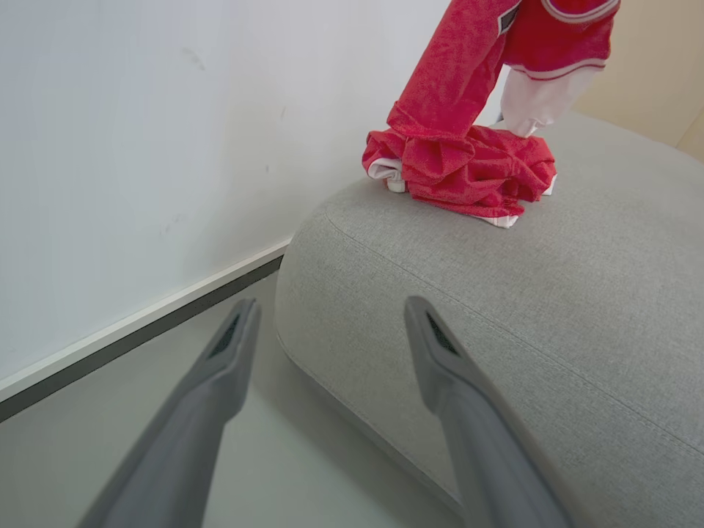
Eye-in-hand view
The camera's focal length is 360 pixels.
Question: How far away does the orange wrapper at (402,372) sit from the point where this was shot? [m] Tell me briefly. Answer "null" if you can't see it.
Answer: null

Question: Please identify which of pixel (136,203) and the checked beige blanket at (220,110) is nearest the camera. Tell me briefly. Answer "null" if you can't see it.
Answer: null

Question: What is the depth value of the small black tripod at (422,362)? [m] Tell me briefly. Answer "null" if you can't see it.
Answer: null

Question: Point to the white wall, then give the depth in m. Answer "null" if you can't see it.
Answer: (37,147), 0.350 metres

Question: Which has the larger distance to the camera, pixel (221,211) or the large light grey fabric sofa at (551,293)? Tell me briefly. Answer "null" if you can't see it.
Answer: My answer is pixel (221,211).

